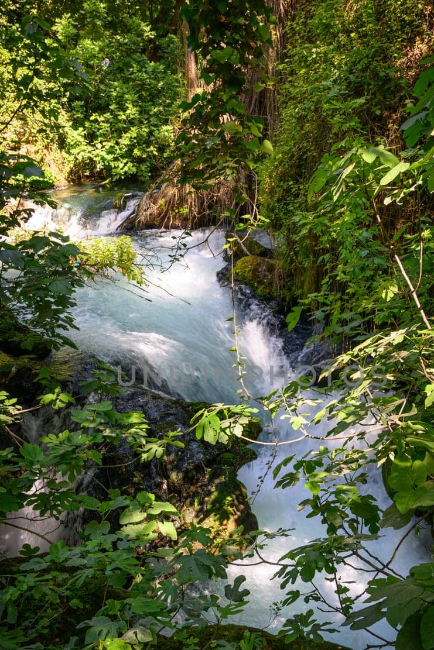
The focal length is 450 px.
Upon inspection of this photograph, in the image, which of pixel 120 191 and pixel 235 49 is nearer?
pixel 235 49

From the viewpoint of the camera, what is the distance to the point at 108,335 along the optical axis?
5212 mm

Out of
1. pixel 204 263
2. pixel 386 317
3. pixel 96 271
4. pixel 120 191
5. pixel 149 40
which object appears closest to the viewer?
pixel 386 317

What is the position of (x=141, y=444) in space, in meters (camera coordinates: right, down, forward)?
(-0.40, 0.65, 2.36)

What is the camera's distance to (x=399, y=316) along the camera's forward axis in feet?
10.8

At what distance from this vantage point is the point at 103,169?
11.8 meters

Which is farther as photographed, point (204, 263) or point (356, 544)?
point (204, 263)

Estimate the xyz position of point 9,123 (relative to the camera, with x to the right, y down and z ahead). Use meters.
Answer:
(-1.08, -1.04, 2.57)

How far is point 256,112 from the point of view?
23.6 ft

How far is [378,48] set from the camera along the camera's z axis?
463 cm

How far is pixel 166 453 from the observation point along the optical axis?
3.80 m

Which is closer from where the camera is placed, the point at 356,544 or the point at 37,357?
the point at 356,544

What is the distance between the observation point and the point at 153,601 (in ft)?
4.08

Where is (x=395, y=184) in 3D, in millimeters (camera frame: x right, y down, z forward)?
(1048, -807, 2634)

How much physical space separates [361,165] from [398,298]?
161 cm

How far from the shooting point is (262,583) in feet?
10.8

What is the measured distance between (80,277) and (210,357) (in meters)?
3.42

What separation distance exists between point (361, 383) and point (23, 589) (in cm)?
137

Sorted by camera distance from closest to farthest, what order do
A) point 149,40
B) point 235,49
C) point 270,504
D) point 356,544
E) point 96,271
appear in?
point 356,544
point 235,49
point 270,504
point 96,271
point 149,40

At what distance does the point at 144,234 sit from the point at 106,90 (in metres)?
4.12

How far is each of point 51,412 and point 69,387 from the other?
1.02 ft

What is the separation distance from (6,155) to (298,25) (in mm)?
5452

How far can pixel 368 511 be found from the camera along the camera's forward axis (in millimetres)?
1177
